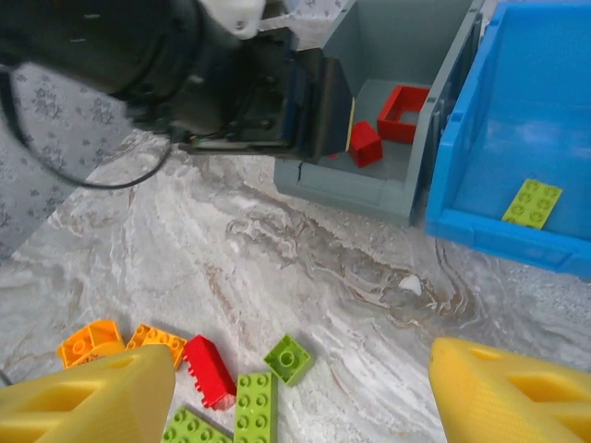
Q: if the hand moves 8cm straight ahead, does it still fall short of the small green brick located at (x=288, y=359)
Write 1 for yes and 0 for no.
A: 1
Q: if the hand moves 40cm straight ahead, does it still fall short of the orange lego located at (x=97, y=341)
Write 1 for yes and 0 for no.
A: 0
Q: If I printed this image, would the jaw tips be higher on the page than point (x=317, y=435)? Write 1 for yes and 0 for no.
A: 1
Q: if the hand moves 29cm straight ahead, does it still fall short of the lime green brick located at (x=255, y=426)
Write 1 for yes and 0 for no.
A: 0
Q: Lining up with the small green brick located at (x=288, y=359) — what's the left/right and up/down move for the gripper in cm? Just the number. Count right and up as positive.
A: -0.8, -17.7
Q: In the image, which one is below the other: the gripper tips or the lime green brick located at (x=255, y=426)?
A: the lime green brick located at (x=255, y=426)
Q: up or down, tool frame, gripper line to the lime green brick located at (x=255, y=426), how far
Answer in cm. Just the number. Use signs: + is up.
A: -20.2
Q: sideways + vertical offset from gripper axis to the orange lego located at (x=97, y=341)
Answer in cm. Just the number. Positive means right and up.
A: -19.9, -18.7
